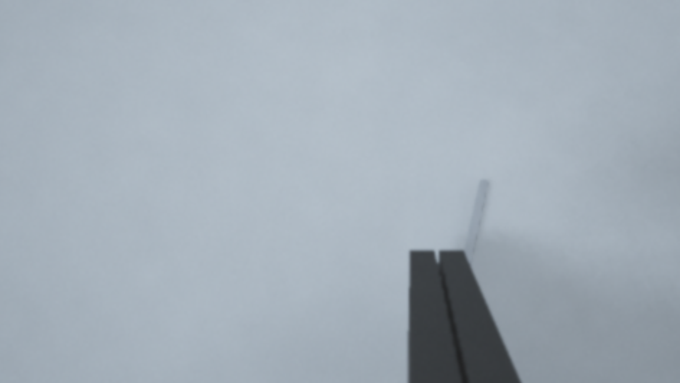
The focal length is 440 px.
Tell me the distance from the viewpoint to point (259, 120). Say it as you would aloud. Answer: Fourteen centimetres.
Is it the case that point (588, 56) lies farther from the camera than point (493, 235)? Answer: Yes.
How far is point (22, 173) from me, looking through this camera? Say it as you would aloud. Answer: Thirteen centimetres.
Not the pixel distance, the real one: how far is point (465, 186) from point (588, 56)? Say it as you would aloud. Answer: Nine centimetres.
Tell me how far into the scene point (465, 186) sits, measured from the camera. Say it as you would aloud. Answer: Fourteen centimetres.
